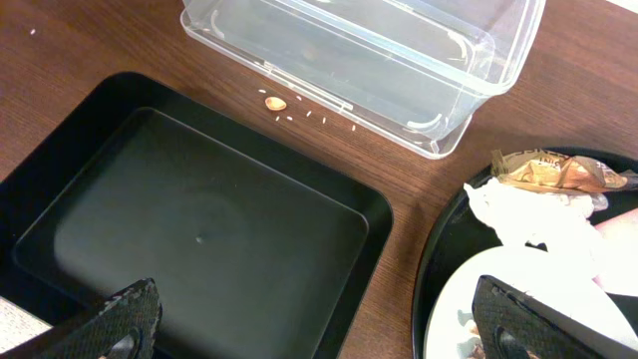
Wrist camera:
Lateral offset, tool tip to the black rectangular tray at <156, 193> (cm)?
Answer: Looks like 14.2 cm left.
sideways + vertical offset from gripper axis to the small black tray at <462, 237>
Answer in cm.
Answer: You'd move 12.8 cm right and 10.2 cm down.
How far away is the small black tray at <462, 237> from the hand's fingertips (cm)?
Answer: approx 23.5 cm
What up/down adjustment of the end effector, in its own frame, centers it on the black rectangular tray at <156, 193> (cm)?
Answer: Move 6.2 cm down.
